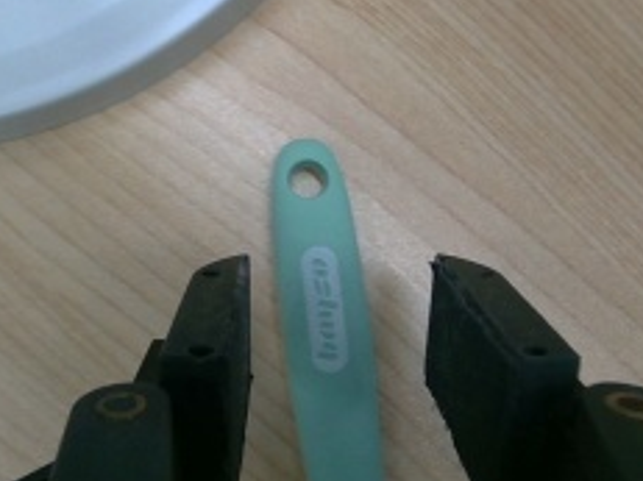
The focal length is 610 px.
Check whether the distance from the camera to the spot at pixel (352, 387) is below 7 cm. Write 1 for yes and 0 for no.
0
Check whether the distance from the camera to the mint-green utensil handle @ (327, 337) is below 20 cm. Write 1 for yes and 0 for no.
1
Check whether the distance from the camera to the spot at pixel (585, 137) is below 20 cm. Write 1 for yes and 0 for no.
1
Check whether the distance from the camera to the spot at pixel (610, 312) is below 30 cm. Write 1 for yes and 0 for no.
1
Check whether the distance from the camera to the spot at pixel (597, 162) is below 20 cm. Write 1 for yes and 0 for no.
1
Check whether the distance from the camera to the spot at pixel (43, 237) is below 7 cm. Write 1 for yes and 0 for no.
0
